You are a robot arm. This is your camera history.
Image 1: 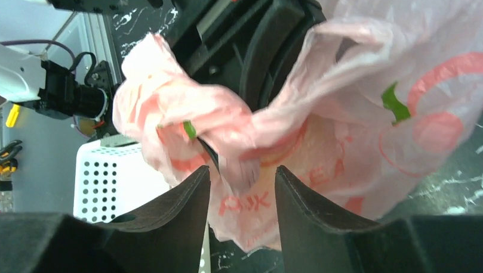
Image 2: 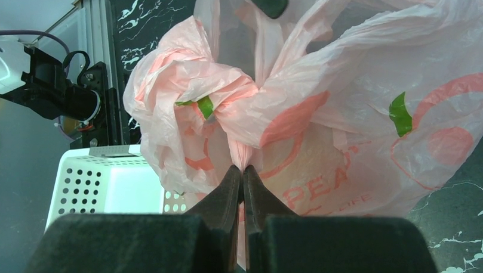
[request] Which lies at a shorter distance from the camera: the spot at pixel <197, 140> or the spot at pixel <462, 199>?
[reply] the spot at pixel <197, 140>
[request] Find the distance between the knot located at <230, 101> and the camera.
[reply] 122 millimeters
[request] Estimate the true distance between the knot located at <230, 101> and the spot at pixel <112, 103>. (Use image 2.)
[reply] 438 millimeters
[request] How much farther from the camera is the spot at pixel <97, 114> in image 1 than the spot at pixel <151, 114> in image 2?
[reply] 376 millimeters
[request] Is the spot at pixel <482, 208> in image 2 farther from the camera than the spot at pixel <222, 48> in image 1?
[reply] yes
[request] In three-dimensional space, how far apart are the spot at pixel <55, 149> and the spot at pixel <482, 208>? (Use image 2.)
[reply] 687 millimeters
